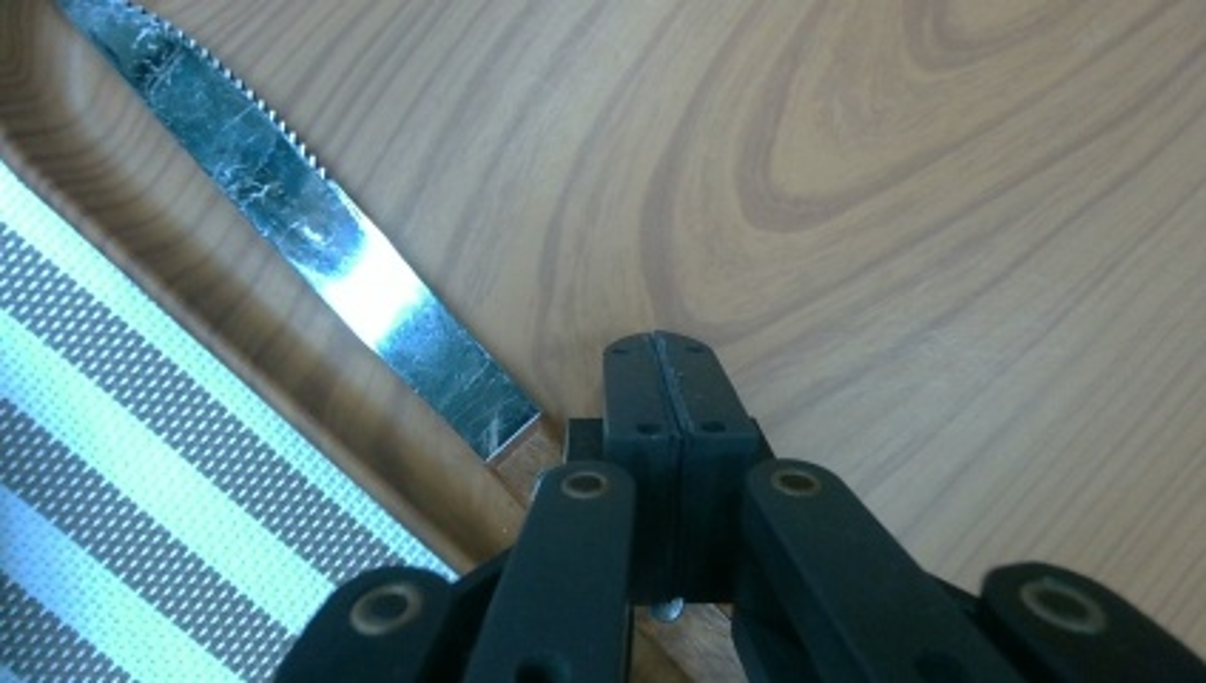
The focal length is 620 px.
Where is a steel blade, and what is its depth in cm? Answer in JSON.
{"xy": [300, 209], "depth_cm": 10.8}
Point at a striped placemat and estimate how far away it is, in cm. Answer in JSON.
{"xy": [189, 527], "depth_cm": 10.8}
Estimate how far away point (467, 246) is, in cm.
11.1
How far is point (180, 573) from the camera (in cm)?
10.8
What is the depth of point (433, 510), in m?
0.11
